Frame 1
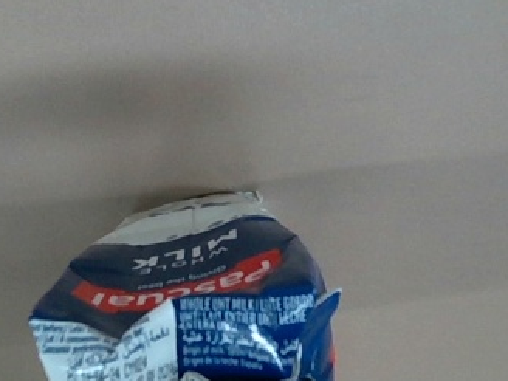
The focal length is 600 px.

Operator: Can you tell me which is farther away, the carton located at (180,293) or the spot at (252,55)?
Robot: The spot at (252,55)
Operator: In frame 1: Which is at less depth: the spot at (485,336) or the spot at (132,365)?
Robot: The spot at (132,365)
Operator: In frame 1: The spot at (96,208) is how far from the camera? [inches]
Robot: 12.1 inches
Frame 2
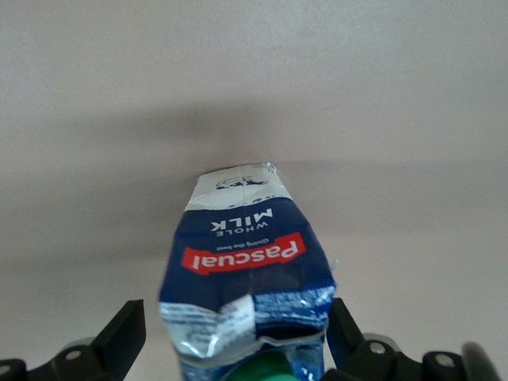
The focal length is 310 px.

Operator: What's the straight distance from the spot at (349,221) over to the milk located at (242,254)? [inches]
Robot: 7.5 inches
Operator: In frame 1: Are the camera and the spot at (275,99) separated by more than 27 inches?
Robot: No
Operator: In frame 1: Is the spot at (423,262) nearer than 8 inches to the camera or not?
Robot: No
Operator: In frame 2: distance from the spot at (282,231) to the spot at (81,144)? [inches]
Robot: 8.5 inches
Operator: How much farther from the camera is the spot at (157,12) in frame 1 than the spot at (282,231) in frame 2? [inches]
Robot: 4.7 inches
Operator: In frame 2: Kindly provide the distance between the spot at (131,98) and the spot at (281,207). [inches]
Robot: 6.7 inches
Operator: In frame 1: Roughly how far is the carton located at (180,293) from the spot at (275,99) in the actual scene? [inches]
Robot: 7.0 inches
